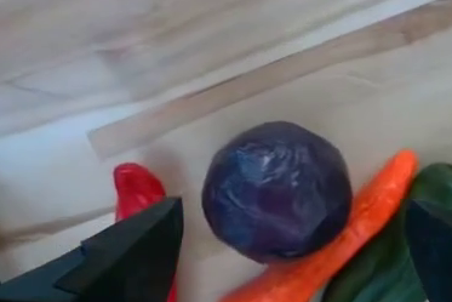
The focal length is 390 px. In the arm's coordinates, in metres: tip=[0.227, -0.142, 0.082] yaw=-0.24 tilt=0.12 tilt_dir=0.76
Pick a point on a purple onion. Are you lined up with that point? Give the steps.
Purple onion: at (276, 191)
Where the gripper would land: (284, 167)
Offset right in the image ≈ -0.003 m
Offset up in the image ≈ -0.009 m
Image right, in the arm's axes = (cos(yaw), sin(yaw)) = (cos(-0.24), sin(-0.24)) = (0.971, -0.238)
Image up, in the arm's axes = (-sin(yaw), cos(yaw)) = (0.238, 0.971)
Move = offset right × image right + offset up × image up = -0.003 × (0.971, -0.238) + (-0.009) × (0.238, 0.971) = (-0.005, -0.008) m
New position = tip + move = (0.227, -0.142) + (-0.005, -0.008) = (0.222, -0.150) m
Distance to move = √((-0.005)² + (-0.008)²) = 0.009 m
Lined up (within 0.02 m)? 0.009 < 0.02, so yes
